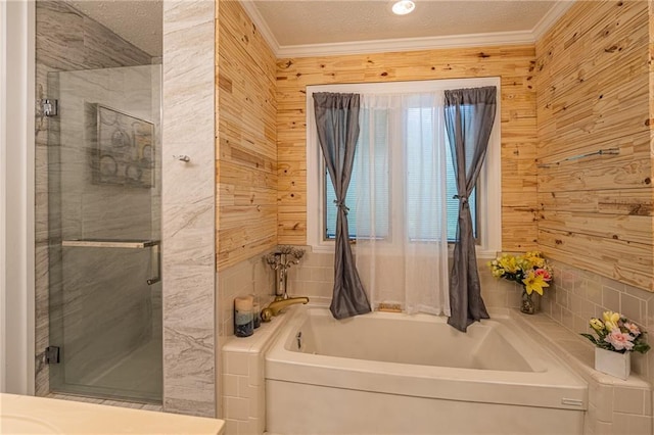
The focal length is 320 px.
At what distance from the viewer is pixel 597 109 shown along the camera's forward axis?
60.9 inches

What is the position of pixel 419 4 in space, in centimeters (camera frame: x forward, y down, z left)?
(182, -123, -53)

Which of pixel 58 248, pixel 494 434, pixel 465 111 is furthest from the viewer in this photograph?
pixel 465 111

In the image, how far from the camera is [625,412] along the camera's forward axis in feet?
4.15

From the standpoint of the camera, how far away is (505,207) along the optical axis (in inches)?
85.2

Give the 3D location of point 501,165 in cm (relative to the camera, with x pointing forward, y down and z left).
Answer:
(215, -35, -119)

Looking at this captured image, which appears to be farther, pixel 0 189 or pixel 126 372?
pixel 126 372

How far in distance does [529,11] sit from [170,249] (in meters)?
2.44

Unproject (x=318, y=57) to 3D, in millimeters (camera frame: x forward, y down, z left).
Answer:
(2309, -1172, 64)

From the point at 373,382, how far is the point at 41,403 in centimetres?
123

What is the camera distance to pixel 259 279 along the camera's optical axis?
6.66ft

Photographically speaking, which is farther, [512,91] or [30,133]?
[512,91]

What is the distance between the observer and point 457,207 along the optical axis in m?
2.19

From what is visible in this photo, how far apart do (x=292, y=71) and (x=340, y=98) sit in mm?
427

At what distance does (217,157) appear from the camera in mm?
1501

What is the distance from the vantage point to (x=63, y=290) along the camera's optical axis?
1752mm

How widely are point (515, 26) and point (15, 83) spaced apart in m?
2.81

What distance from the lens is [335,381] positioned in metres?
1.54

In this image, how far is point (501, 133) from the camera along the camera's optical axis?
2.15 meters

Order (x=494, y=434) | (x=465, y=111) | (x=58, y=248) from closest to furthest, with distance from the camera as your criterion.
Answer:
(x=494, y=434)
(x=58, y=248)
(x=465, y=111)

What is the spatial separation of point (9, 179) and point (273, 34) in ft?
5.51

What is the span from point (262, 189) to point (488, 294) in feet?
5.63
